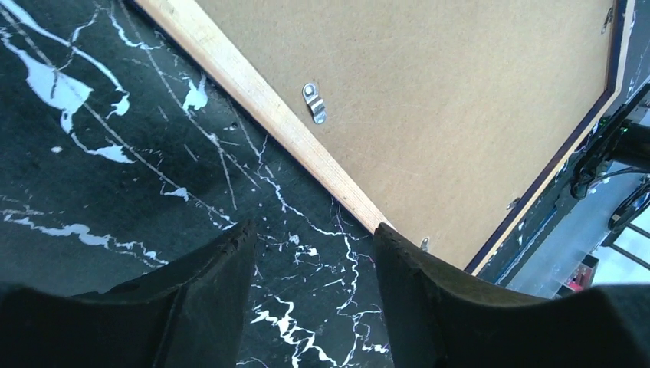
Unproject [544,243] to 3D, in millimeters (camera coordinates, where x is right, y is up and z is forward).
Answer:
(386, -96, 560)

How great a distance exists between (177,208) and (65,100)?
64 millimetres

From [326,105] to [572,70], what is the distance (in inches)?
11.93

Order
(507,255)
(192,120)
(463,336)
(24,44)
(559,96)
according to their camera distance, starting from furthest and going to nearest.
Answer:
1. (507,255)
2. (559,96)
3. (192,120)
4. (24,44)
5. (463,336)

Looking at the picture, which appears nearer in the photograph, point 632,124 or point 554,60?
point 554,60

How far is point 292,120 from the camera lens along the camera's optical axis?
0.553 feet

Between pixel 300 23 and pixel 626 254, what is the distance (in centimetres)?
252.0

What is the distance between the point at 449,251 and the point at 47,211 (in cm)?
32.5

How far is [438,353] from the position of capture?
0.07 metres

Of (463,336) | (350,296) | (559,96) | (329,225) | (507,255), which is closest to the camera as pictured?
(463,336)

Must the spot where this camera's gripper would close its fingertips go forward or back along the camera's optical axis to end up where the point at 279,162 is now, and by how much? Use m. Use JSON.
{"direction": "forward", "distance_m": 0.035}

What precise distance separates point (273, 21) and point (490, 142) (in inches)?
9.12

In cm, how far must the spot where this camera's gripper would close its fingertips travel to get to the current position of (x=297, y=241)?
7.3

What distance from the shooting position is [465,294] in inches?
2.69

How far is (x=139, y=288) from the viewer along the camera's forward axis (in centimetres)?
7.2

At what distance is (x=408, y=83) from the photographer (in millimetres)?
203

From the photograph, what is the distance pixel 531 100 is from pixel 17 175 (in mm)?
367

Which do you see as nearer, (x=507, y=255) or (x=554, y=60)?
(x=554, y=60)

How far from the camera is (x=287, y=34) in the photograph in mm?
147

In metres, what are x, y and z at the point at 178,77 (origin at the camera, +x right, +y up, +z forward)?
(-0.059, 0.046, 0.138)

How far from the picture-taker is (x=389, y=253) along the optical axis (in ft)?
0.38

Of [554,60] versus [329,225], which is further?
[554,60]

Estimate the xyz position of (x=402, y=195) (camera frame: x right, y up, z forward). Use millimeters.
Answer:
(62, -6, 249)

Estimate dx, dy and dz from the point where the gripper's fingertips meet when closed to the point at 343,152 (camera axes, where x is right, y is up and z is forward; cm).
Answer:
(1.7, 3.8, 4.8)

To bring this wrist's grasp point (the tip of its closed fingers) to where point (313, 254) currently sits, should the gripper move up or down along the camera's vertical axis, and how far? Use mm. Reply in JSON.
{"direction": "down", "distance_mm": 29}

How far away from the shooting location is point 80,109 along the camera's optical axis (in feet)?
0.40

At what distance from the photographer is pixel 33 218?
0.424 feet
